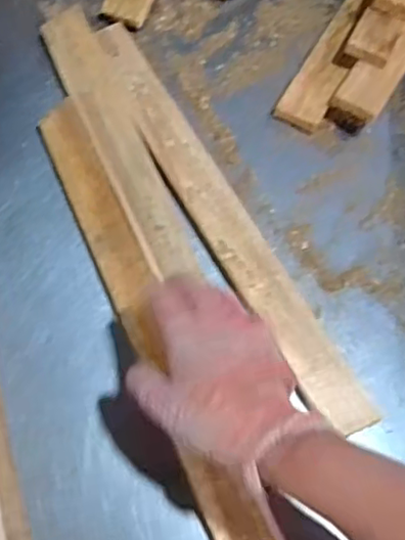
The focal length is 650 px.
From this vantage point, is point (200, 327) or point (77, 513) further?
point (77, 513)

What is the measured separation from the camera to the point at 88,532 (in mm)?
549

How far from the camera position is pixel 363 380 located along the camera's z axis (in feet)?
2.043

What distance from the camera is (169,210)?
25.13 inches

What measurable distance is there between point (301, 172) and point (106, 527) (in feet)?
1.310

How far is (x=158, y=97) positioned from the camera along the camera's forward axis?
70.5cm

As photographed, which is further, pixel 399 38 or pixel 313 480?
pixel 399 38

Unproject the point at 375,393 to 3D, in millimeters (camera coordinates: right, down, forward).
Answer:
(158, 113, 618)

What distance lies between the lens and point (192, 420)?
0.448 m

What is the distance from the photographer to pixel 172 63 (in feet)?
2.426

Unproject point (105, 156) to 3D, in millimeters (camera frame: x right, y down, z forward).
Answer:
(-98, -114, 645)

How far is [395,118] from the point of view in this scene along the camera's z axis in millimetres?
745

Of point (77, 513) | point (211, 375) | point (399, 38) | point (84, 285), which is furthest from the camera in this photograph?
point (399, 38)

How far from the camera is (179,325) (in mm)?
479

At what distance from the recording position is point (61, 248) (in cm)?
63.9

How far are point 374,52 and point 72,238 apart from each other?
375 mm

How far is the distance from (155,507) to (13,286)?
243 millimetres

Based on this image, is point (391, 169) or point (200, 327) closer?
point (200, 327)

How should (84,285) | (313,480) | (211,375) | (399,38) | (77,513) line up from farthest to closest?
(399,38)
(84,285)
(77,513)
(211,375)
(313,480)

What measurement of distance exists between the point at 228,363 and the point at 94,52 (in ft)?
1.372

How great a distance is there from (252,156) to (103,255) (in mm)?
201

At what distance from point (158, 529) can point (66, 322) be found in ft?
0.660

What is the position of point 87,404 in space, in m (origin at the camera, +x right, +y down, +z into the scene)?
(-0.106, 0.123, 0.590)
